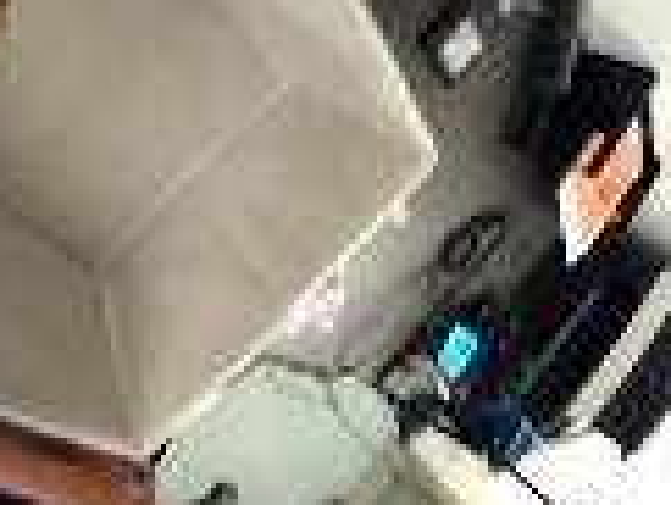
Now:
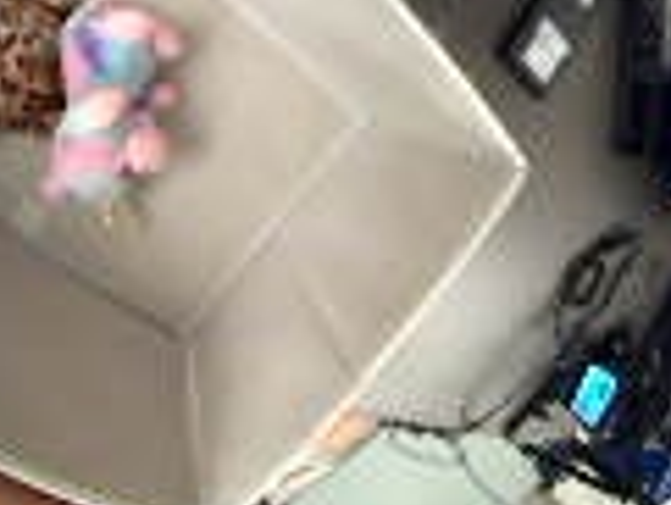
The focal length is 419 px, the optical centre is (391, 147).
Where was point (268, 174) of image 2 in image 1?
[194, 121]
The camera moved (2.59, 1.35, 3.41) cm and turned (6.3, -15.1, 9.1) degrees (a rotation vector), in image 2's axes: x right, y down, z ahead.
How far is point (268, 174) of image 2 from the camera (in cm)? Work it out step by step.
Match in image 1: (194, 121)
Lens distortion: too large to triangulate
Depth ≈ 32.0 cm
